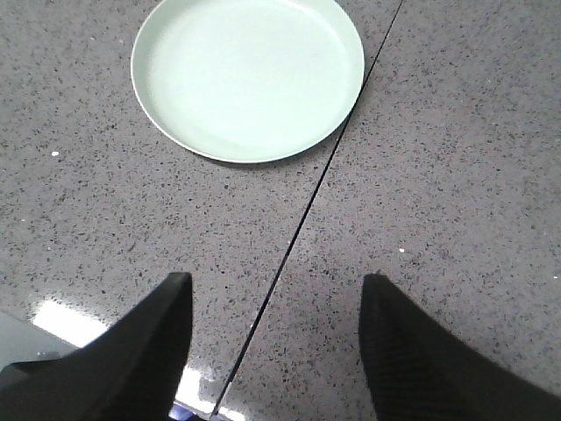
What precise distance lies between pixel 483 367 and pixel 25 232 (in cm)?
31.9

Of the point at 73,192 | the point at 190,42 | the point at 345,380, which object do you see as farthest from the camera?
the point at 190,42

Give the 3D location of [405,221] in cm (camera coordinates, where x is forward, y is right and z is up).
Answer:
(32.1, 9.3, -1.9)

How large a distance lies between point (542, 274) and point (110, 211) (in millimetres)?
314

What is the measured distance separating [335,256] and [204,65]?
0.195 m

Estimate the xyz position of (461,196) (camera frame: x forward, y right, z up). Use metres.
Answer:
(0.331, 0.138, 0.000)

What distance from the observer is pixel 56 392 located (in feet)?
0.207

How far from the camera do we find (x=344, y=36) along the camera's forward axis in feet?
1.229

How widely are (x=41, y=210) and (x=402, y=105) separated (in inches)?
11.51

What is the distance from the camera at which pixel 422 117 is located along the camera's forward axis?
35.9 centimetres

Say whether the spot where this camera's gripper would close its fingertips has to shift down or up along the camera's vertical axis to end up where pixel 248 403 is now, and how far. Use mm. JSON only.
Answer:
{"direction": "down", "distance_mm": 100}

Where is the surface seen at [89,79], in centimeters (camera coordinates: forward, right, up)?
(36.5, -15.9, 9.7)

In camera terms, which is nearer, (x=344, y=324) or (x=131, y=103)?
(x=344, y=324)

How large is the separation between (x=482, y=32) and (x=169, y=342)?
0.411 meters

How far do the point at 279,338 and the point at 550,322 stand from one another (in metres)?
0.186

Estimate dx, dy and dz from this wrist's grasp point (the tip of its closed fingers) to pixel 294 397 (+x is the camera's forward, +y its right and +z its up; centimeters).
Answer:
(15.3, 0.9, -9.7)

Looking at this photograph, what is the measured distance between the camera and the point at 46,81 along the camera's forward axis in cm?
36.3

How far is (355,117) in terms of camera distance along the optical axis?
14.05 inches

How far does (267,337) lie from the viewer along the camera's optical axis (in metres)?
0.287

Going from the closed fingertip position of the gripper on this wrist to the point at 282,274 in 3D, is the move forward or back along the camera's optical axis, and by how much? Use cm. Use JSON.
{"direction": "forward", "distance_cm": 18.2}

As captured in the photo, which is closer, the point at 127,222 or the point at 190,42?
the point at 127,222

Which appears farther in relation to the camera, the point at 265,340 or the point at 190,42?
the point at 190,42

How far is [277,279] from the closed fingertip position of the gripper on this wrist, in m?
0.187

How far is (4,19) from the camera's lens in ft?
1.288

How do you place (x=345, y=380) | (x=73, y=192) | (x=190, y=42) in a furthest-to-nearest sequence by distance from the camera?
(x=190, y=42), (x=73, y=192), (x=345, y=380)

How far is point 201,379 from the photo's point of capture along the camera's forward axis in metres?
0.277

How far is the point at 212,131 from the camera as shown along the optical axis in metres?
0.344
